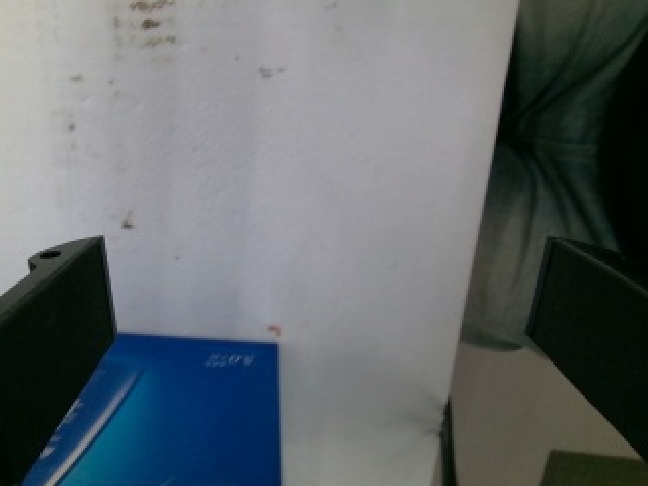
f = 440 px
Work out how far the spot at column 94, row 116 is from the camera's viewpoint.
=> It's 0.283 metres away.
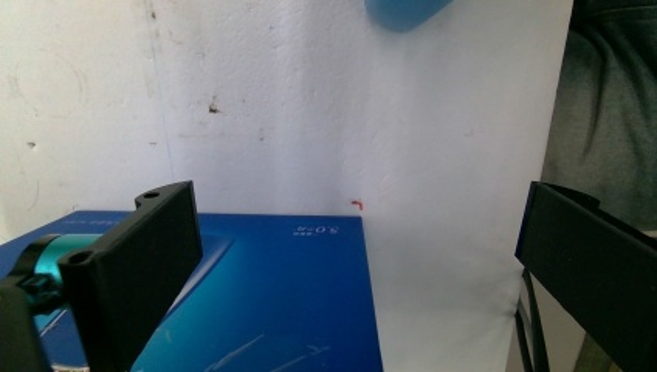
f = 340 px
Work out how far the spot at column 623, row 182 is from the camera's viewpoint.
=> It's 0.306 metres away.
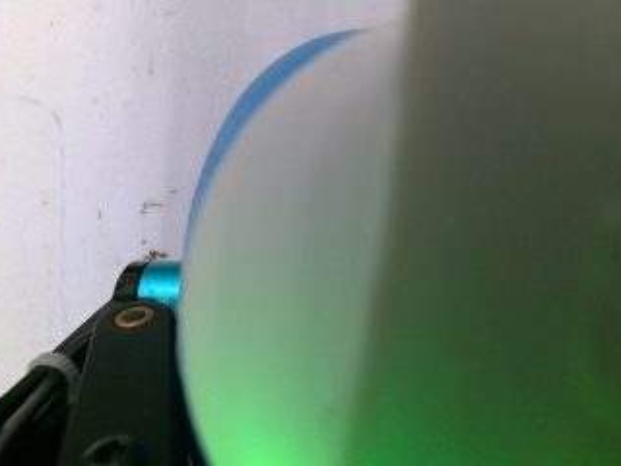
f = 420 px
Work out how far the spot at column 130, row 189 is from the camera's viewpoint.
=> It's 0.283 metres away.
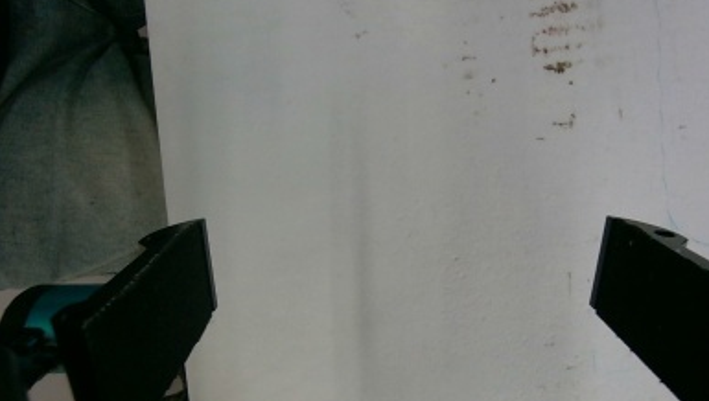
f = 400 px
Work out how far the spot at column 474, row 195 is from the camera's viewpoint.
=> It's 0.240 metres away.
